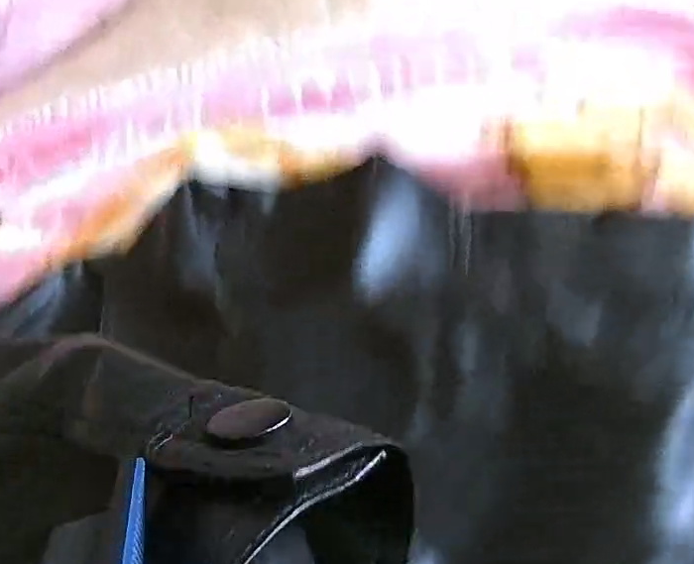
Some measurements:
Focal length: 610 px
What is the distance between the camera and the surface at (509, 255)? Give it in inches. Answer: 11.5 inches
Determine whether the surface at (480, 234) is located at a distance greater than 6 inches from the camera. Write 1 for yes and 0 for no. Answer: 1
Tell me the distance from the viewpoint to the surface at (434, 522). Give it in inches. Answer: 7.5 inches
